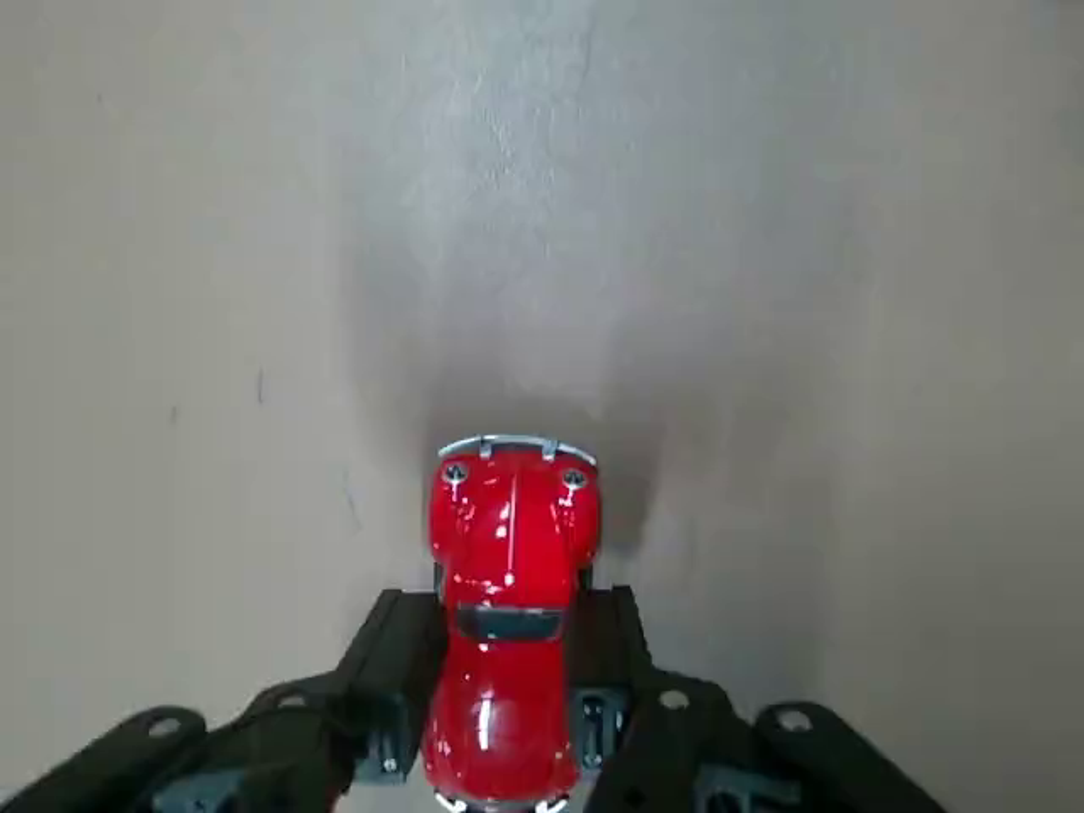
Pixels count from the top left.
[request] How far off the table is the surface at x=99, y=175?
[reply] about 0 mm
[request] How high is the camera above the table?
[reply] about 186 mm
